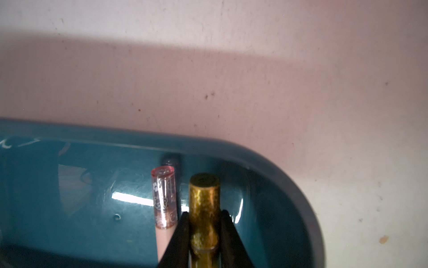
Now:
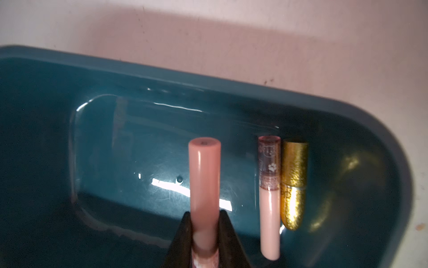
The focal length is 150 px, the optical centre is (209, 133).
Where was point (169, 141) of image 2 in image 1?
[102, 175]
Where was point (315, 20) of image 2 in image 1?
[252, 27]
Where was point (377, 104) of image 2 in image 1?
[329, 115]
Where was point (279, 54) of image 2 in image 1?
[218, 67]
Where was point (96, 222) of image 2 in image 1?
out of view
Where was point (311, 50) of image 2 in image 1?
[252, 60]
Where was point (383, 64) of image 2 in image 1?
[330, 72]
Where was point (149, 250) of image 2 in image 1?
out of view
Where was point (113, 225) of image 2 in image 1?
out of view
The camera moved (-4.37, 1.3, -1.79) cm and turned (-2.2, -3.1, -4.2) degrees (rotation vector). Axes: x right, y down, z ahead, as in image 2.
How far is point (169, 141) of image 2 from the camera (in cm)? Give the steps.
In image 1: (102, 175)
Lens distortion: small
With the camera's turn undone = (102, 175) rotated by (2.2, 3.1, 4.2) degrees = (112, 160)
Parallax in x = 112 − 169 = -57 px
Pixels from centre = 112 − 209 = -97 px
Depth = (focal length × move right − pixels from centre × move ahead) / parallax = (150 × (-4.37) − (-97) × (-1.79)) / (-57) = (-655.5 − 173.63) / (-57) = -829.13 / (-57) = 14.5 cm
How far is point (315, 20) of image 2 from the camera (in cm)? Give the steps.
In image 1: (252, 27)
Lens distortion: small, but non-square pixels can throw off triangulation
Depth by eye ≈ 12.1 cm
